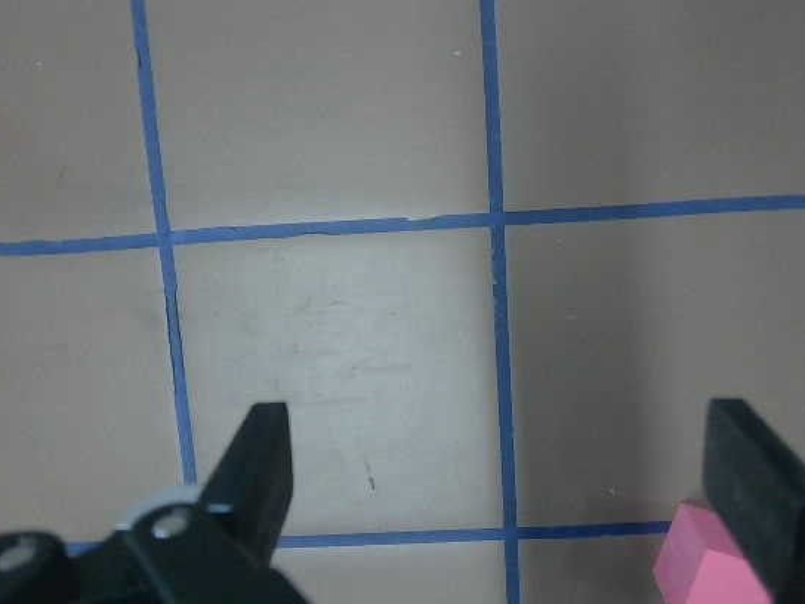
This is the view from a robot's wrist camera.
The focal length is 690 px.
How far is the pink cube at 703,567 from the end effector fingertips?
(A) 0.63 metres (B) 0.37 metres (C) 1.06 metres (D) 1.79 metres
B
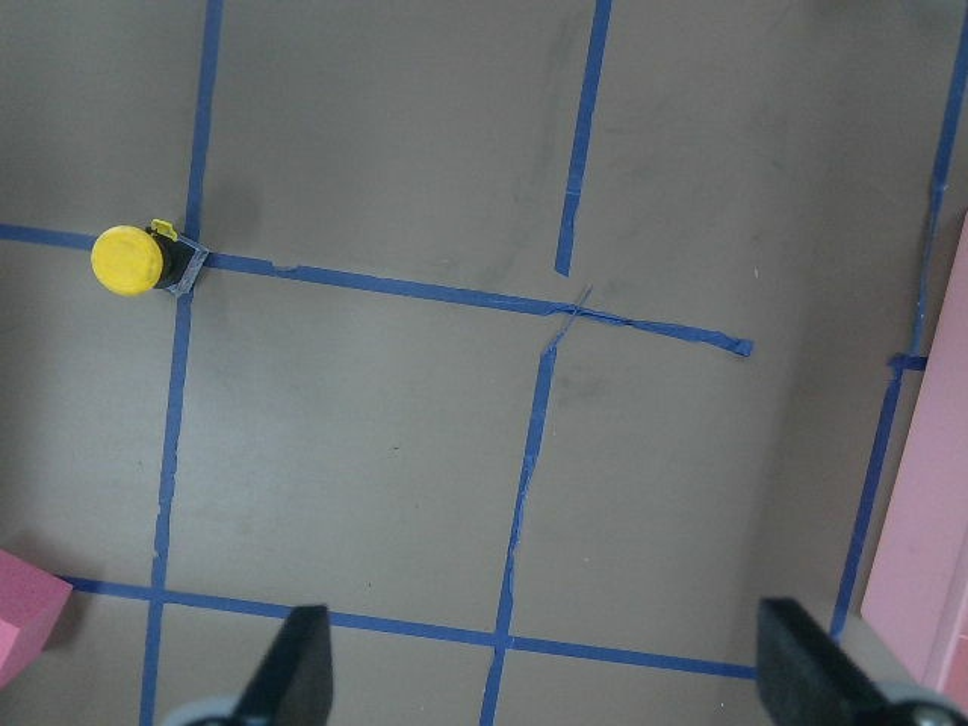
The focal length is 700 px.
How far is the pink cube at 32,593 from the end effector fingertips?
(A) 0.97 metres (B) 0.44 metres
B
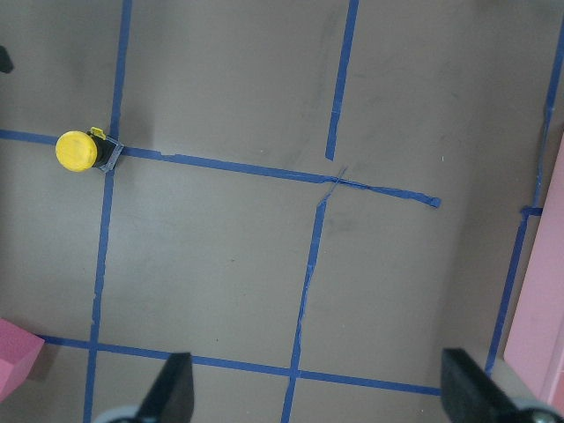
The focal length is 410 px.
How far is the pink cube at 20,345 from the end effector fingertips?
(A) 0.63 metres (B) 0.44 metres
B
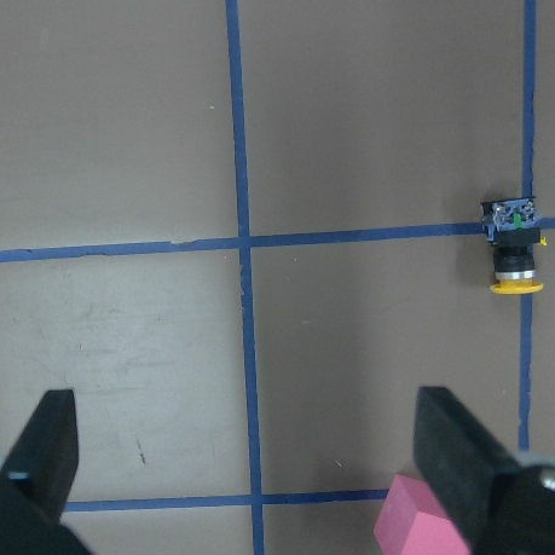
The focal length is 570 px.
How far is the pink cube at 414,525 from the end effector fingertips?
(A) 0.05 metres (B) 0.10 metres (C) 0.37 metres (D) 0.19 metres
C
